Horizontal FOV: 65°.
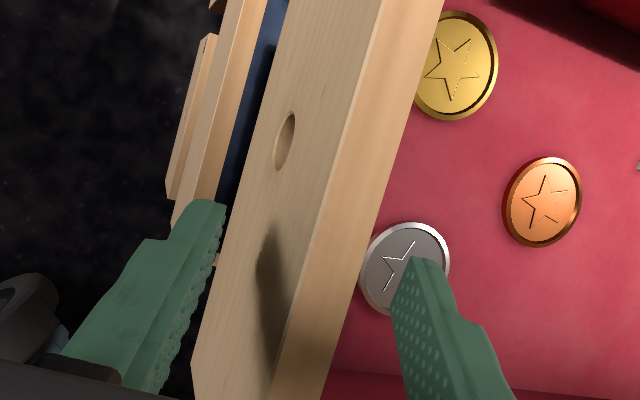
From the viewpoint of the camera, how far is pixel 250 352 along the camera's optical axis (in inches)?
6.20

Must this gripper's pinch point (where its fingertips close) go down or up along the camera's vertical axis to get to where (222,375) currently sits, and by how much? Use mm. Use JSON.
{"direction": "down", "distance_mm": 46}

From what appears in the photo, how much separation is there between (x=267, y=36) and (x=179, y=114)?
1.855 feet

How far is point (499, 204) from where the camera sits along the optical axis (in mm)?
267

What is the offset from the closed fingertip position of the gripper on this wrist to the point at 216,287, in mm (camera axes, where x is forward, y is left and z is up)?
(74, 44, -22)

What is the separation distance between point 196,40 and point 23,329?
0.578m

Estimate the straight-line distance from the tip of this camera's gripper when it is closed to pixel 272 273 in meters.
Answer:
0.013

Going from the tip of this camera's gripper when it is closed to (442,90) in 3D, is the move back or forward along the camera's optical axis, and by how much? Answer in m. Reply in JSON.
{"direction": "forward", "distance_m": 0.086}

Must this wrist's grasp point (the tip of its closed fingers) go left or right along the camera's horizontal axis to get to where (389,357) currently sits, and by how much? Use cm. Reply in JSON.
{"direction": "right", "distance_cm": 3.9}

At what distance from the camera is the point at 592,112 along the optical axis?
0.273 meters

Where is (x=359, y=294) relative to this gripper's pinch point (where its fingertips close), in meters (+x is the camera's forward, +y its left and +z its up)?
(0.100, -0.022, -0.030)

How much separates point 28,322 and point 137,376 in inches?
30.03

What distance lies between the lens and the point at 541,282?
0.945ft

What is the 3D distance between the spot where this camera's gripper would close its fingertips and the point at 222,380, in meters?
0.064

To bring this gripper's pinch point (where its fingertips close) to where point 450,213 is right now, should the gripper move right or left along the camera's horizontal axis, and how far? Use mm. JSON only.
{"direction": "right", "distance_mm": 70}

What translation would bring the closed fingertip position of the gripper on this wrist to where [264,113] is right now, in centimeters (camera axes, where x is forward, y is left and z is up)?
(6.4, 2.1, 5.4)

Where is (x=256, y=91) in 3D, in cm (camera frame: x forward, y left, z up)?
(47.1, 5.9, 10.2)

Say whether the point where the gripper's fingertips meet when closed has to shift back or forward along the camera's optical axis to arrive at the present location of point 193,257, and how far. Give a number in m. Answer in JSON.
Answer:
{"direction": "back", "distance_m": 0.037}

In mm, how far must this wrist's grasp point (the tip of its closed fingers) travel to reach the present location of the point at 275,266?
12

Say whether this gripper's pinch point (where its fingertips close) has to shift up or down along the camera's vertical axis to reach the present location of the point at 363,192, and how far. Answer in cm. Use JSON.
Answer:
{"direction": "up", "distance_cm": 1.9}
